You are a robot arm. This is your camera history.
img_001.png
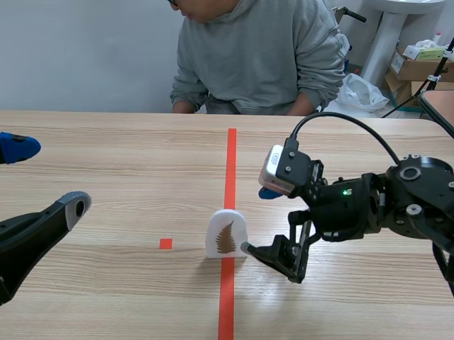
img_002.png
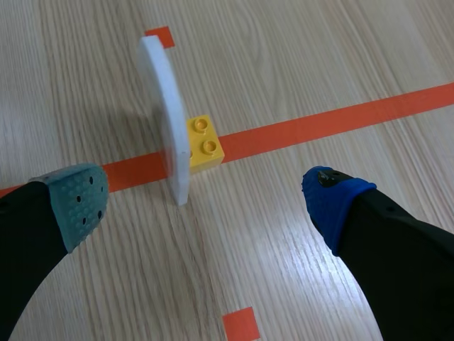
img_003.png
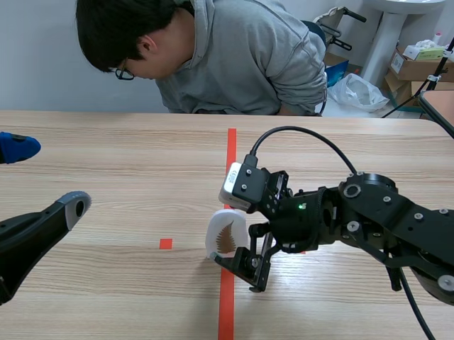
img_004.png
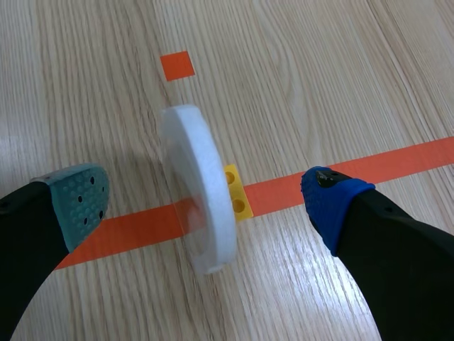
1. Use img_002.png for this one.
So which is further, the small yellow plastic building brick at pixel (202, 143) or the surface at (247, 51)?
the surface at (247, 51)
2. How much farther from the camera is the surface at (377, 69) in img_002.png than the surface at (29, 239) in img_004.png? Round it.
7 inches
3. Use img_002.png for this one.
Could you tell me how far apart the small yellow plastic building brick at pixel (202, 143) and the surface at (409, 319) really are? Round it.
roughly 6 inches
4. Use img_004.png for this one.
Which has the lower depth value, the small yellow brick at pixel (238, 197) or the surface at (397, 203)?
the small yellow brick at pixel (238, 197)
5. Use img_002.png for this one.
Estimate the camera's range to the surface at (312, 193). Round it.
roughly 4 inches
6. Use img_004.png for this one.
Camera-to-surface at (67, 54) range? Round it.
roughly 7 inches
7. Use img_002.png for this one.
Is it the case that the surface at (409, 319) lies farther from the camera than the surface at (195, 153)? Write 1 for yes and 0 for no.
0
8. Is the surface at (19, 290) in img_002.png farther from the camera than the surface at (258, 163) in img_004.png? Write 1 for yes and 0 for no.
0
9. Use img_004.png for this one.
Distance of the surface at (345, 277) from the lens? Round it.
roughly 7 inches
